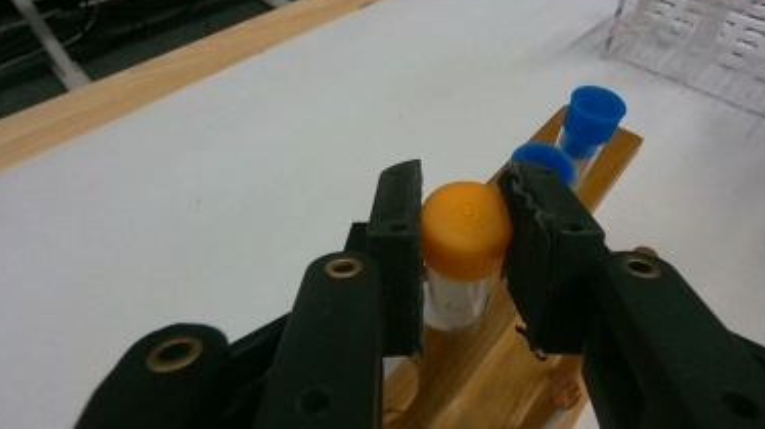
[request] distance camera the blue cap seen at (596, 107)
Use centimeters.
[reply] Close to 13.1 centimeters.
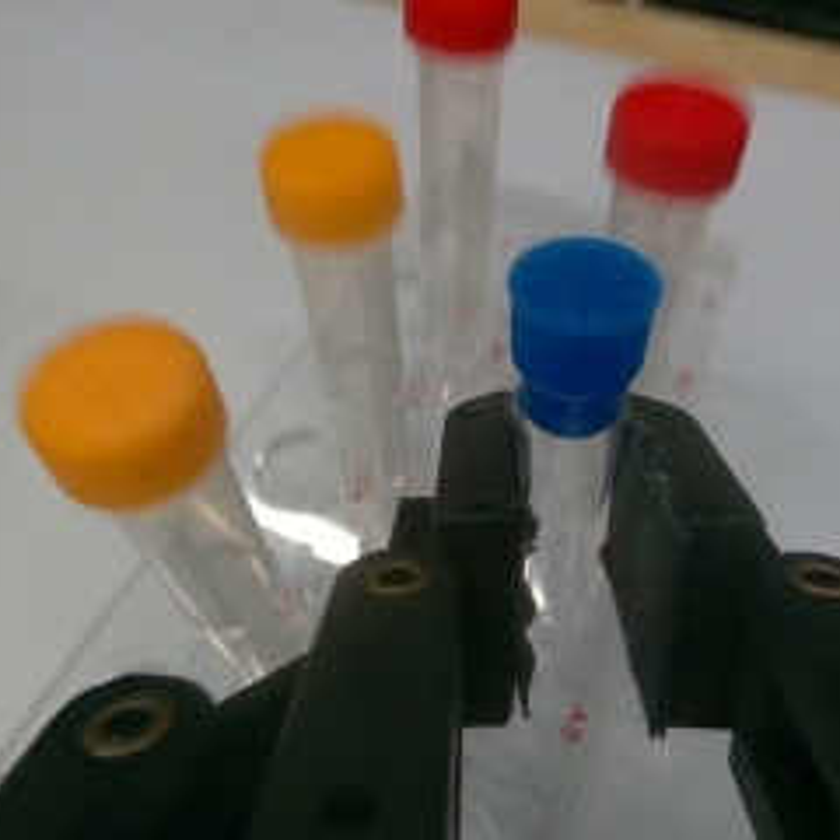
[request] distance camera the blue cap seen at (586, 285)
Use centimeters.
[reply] Close to 6.7 centimeters.
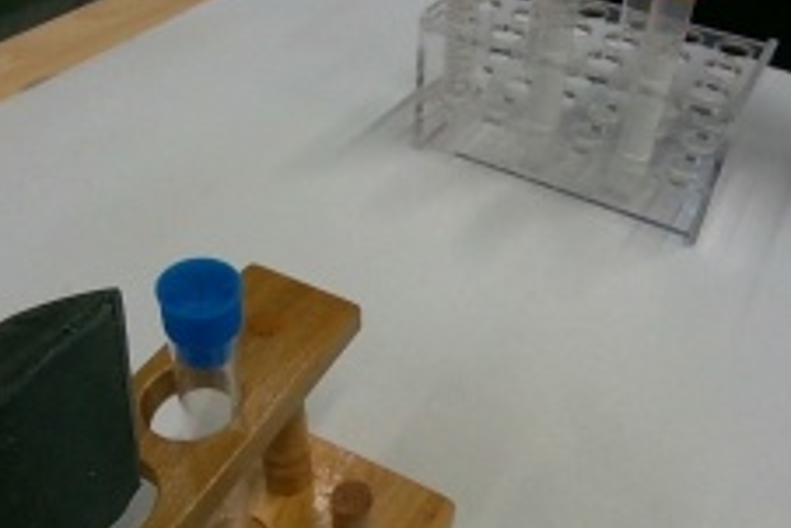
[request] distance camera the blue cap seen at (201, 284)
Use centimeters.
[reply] Close to 14.8 centimeters.
